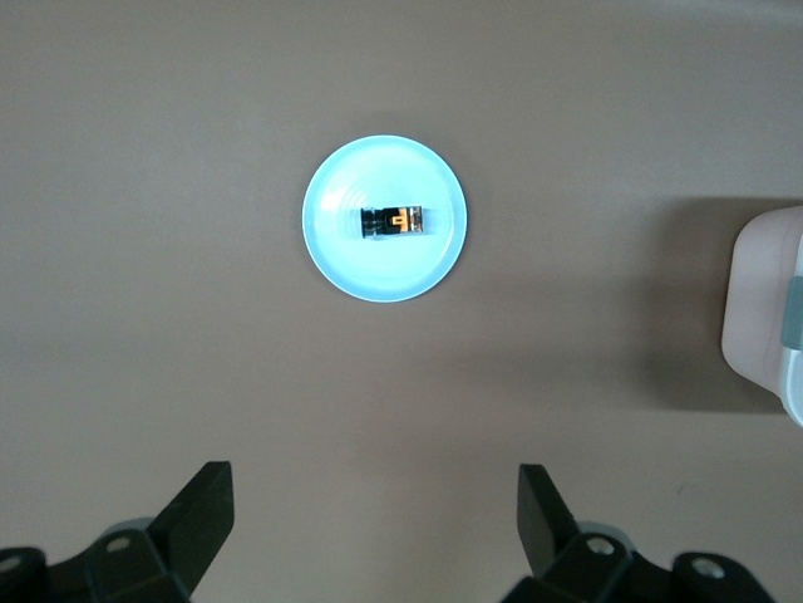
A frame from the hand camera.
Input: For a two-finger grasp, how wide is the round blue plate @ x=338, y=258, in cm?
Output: about 18.9 cm
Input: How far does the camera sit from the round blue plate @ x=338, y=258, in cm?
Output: about 57.0 cm
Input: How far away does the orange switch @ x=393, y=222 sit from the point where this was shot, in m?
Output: about 0.536 m
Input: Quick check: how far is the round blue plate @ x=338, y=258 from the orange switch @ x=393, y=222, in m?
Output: about 0.082 m
